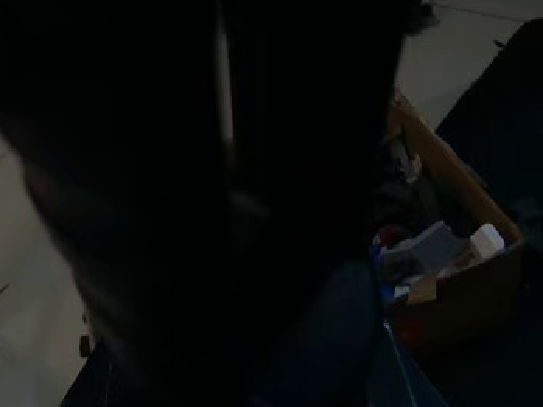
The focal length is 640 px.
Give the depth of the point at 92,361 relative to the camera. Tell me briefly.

Seen from the camera, the point at 92,361 lies at a depth of 3.2 inches.

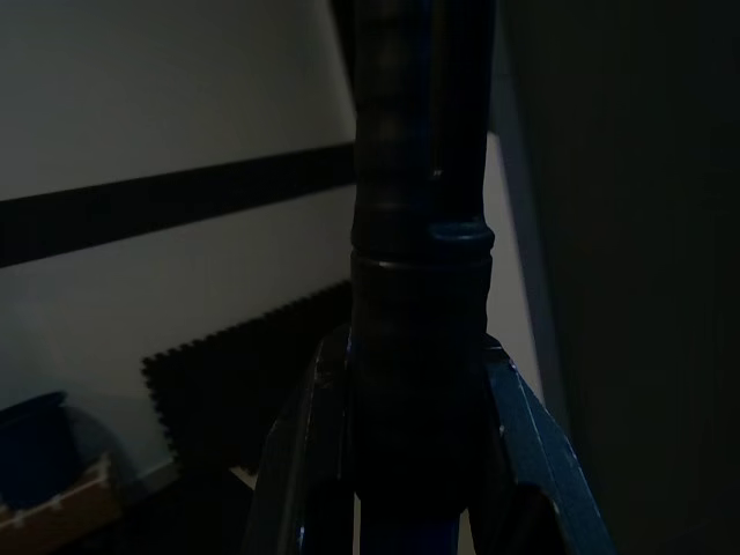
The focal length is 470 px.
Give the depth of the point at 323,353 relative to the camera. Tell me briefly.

Seen from the camera, the point at 323,353 lies at a depth of 3.1 inches.

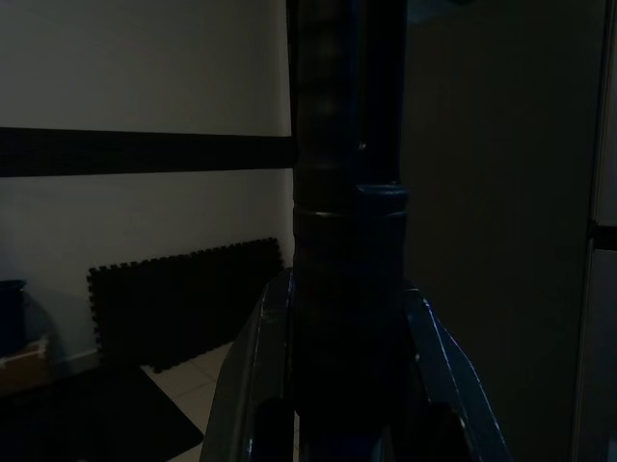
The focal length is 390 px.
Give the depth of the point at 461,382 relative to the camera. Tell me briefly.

Seen from the camera, the point at 461,382 lies at a depth of 2.5 inches.

